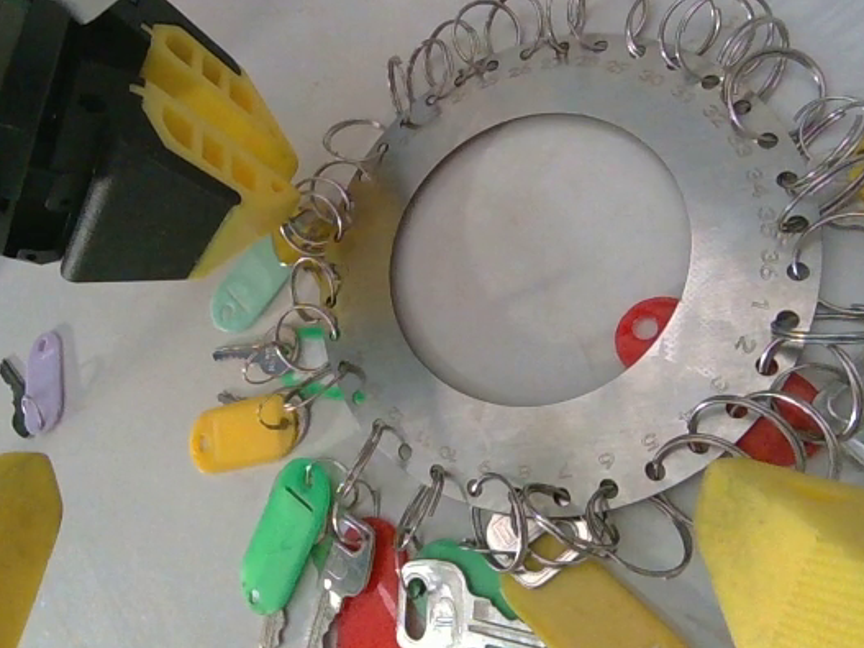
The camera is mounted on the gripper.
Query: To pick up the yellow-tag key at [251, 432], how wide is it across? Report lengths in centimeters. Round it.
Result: 2 cm
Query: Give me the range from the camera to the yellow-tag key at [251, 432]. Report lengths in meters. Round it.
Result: 0.22 m
